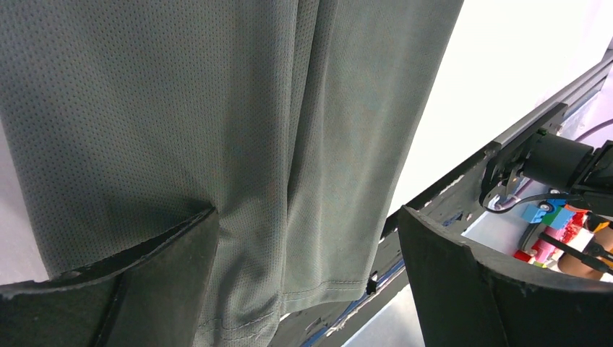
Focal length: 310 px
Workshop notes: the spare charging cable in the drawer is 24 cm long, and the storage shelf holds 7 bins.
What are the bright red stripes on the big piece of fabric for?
The fabric is plain grey, without red stripes.
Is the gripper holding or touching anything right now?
The left finger appears to be touching the grey fabric.
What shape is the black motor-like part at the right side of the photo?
Roughly cylindrical
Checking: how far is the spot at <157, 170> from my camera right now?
~12.0 centimetres
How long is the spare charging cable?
24 cm
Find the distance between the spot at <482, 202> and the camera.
~38.3 centimetres
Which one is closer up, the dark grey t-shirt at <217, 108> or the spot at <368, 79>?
the dark grey t-shirt at <217, 108>
